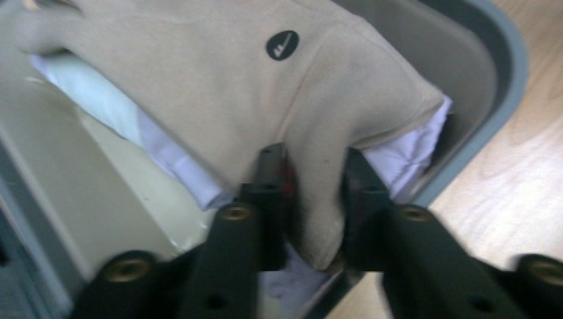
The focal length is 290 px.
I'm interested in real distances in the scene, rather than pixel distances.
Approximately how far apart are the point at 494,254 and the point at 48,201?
23.5 cm

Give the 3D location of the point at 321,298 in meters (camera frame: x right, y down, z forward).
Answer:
(0.013, 0.043, 0.089)

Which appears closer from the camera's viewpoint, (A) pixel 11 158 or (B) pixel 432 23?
(B) pixel 432 23

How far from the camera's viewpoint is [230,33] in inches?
4.56

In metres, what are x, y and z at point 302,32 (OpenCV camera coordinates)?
(0.008, -0.050, 0.114)

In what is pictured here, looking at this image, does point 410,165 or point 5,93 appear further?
point 5,93

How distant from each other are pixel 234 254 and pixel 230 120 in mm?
59

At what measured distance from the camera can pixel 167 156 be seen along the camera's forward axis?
12.3 centimetres

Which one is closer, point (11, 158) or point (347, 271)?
point (347, 271)

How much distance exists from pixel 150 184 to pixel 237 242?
17.5 centimetres

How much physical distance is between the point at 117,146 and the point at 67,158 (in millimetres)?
48

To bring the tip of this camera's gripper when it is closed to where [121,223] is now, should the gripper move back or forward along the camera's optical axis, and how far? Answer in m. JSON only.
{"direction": "forward", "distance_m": 0.059}

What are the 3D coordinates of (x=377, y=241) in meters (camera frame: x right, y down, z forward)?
(0.025, 0.021, 0.075)

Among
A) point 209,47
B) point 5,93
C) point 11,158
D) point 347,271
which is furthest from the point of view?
point 5,93

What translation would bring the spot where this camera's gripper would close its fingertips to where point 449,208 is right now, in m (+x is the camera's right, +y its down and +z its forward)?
(0.089, 0.021, 0.055)

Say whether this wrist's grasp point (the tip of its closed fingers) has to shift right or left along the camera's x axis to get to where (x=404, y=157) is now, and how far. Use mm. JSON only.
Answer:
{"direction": "right", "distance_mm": 32}

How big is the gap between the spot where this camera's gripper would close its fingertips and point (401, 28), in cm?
8.2

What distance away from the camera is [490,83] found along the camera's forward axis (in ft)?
0.353

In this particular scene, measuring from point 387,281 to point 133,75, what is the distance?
0.354 ft

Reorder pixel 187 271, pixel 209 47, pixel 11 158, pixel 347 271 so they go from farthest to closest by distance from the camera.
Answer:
pixel 11 158 > pixel 209 47 > pixel 347 271 > pixel 187 271

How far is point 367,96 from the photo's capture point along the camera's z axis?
9.4 cm

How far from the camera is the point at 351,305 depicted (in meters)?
0.162

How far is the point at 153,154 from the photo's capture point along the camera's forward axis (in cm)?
12.8

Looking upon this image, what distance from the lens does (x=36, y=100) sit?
21.3 centimetres

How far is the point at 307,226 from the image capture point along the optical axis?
0.088 meters

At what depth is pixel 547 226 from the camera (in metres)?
0.157
